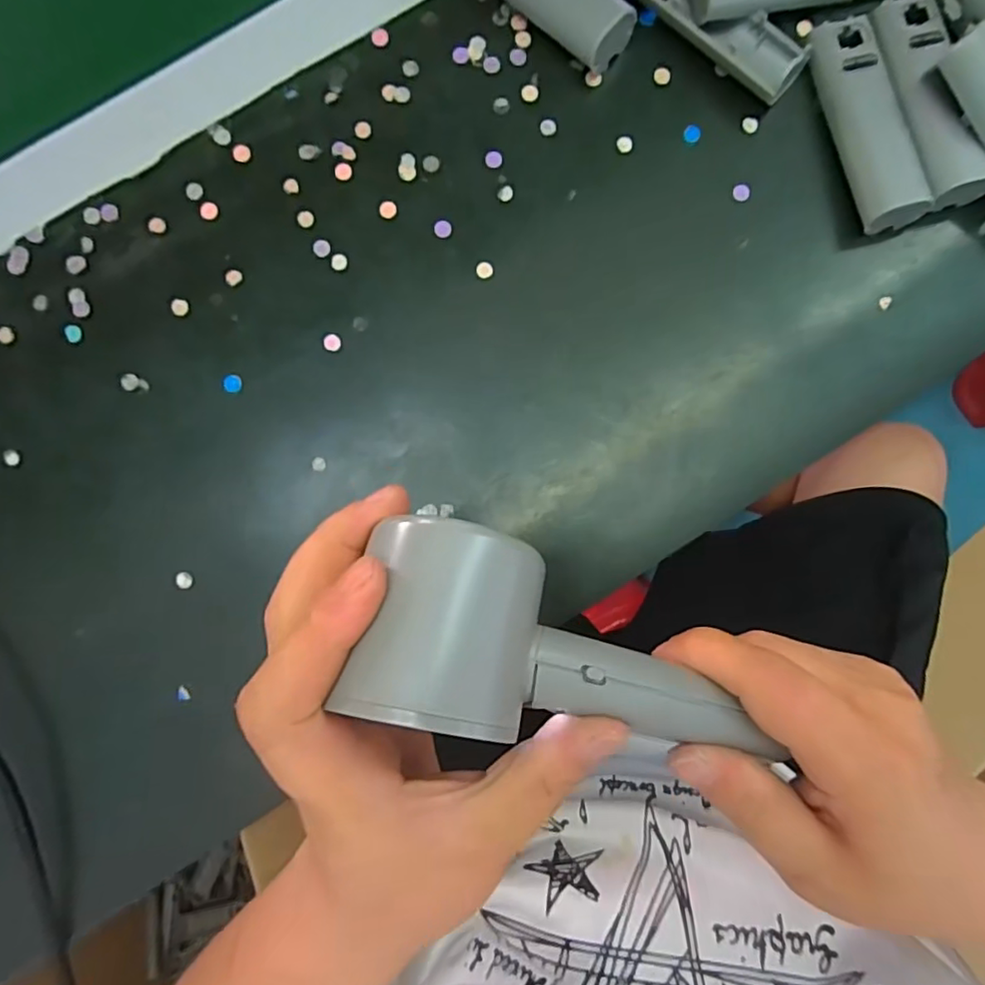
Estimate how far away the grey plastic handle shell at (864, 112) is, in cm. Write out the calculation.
Endpoints: (831, 21), (901, 228)
True size ~ 10.7 cm
Size in pixels = sqrt((901 - 831)**2 + (228 - 21)**2) = 219 px
Focal length ~ 590 px
Distance from the camera = focal length * true size / size in pixels = 590 * 10.7 / 219 = 28.8 cm
